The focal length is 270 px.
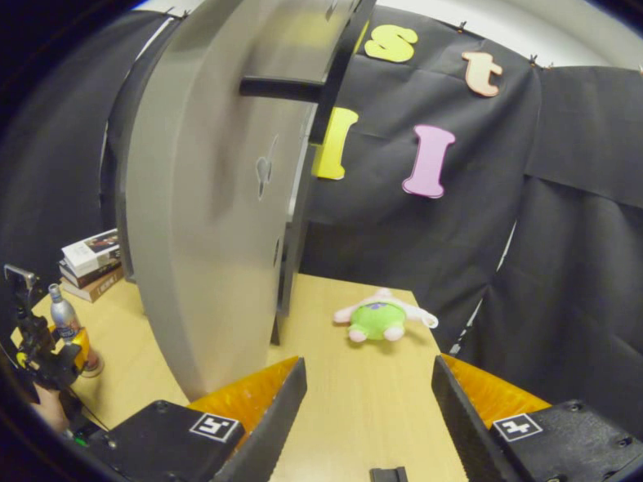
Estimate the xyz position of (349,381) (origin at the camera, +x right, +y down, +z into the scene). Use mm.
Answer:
(47, 328, 469)

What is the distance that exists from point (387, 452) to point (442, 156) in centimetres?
101.0

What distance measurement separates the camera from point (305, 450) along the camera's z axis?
294mm

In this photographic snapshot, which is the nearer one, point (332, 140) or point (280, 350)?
point (280, 350)

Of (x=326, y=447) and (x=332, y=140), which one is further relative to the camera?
(x=332, y=140)

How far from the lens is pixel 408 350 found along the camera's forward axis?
57.6 centimetres

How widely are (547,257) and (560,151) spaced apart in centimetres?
48.2

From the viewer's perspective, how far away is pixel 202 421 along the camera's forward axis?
6.6cm

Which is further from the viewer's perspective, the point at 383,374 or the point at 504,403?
the point at 383,374

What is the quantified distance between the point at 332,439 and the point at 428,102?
1.157 m

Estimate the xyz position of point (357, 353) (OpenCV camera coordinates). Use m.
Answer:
(0.077, 0.298, 0.557)

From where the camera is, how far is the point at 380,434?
335 millimetres

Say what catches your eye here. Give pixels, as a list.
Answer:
- open cabinet door (200,205)

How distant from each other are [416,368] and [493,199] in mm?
785

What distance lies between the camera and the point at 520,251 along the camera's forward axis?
823 millimetres

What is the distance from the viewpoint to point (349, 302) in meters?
0.757

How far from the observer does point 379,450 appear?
0.297 metres

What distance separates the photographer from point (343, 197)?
2.990 feet
